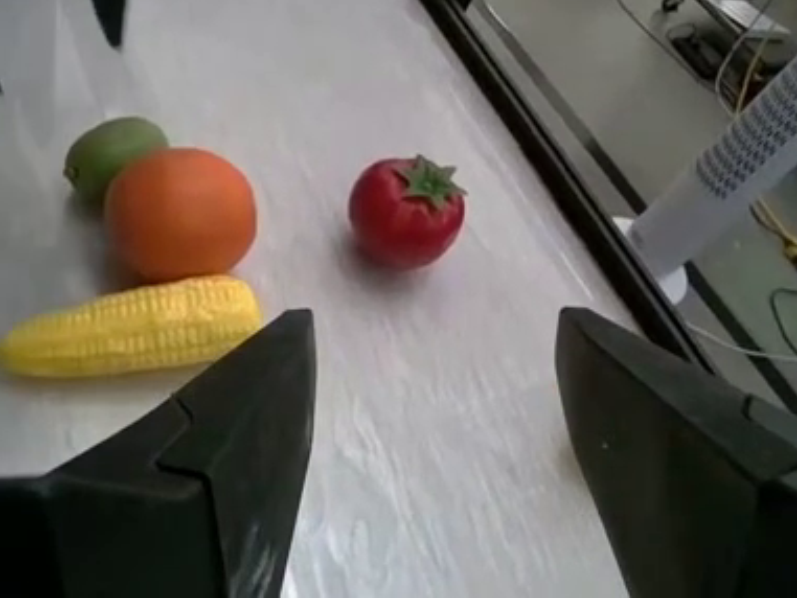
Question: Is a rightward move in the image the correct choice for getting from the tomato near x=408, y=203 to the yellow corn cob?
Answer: No.

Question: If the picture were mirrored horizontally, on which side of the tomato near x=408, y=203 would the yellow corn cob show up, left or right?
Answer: Right.

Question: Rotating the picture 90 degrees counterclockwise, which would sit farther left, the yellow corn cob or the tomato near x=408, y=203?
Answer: The tomato.

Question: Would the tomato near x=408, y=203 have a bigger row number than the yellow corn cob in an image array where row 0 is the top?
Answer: No.

